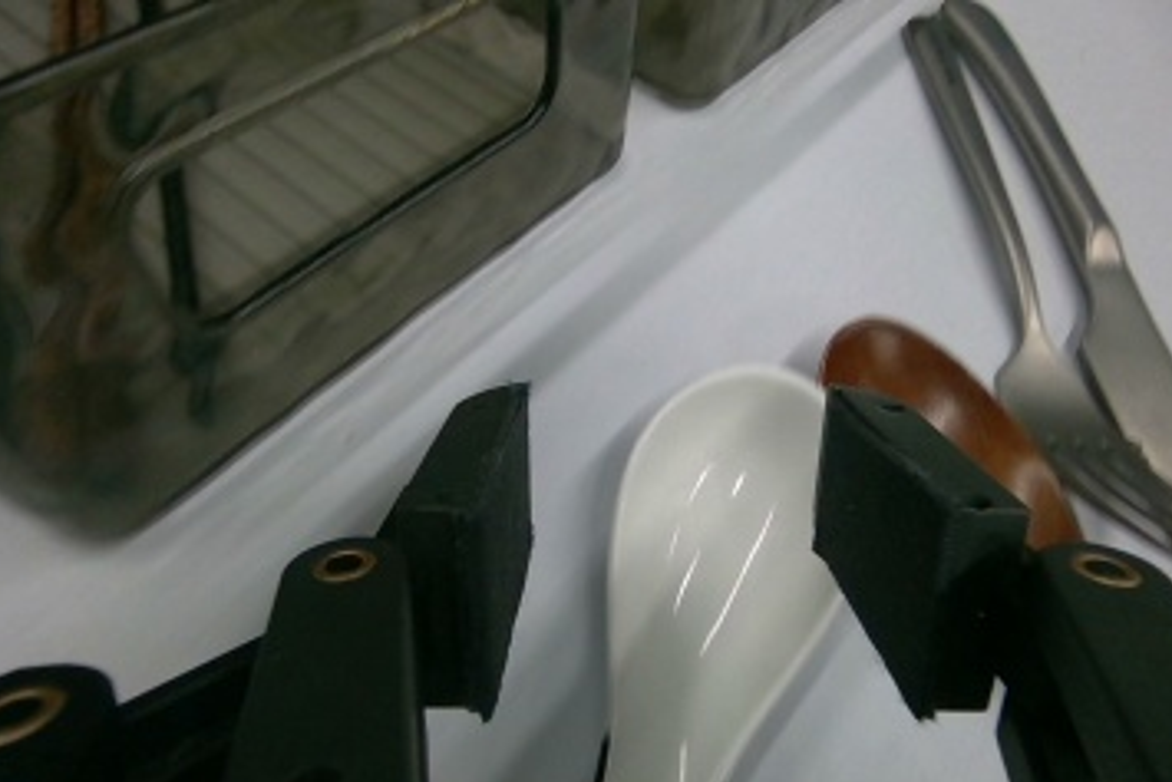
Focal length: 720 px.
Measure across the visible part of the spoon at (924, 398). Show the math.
Actual size ≈ 5.0 cm
Edge pixels: (840, 334), (1068, 509)
Size in pixels = √((1068 − 840)² + (509 − 334)²) = 287 px
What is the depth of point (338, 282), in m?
0.131
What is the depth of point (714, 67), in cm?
19.6
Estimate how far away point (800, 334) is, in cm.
16.8
